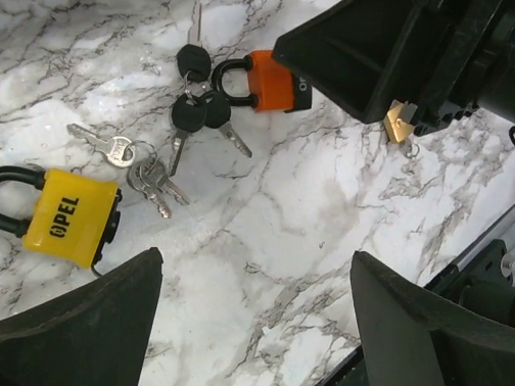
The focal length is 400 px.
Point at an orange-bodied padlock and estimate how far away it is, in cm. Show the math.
Location: (278, 89)
Edges: (261, 50), (261, 110)
Size in the image = 110 - 50 = 60 px
Physical size ≈ 4.1 cm
Distance = focal length * physical size / size in the image = 400 * 4.1 / 60 = 27.3 cm
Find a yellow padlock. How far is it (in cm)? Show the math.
Location: (74, 221)
Edges: (35, 250), (54, 169)
Size in the image = sqrt((54 - 35)^2 + (250 - 169)^2) = 83 px
Physical size ≈ 4.2 cm
Distance = focal length * physical size / size in the image = 400 * 4.2 / 83 = 20.2 cm
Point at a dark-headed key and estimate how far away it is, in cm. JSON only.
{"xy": [187, 111], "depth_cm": 25.6}
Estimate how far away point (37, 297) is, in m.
0.22
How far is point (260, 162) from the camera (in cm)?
30.0
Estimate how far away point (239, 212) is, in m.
0.29
